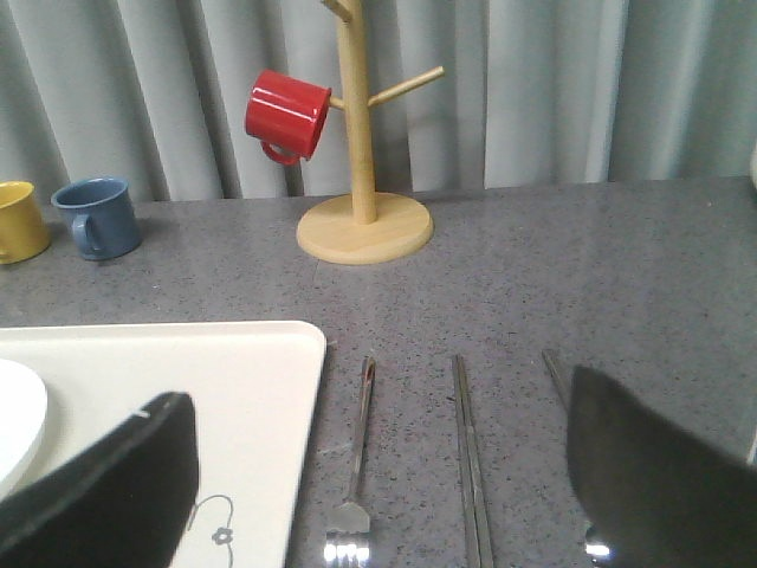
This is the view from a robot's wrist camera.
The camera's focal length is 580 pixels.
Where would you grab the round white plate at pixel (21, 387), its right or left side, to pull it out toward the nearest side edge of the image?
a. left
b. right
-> a
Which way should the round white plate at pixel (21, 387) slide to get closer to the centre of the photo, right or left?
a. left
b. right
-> b
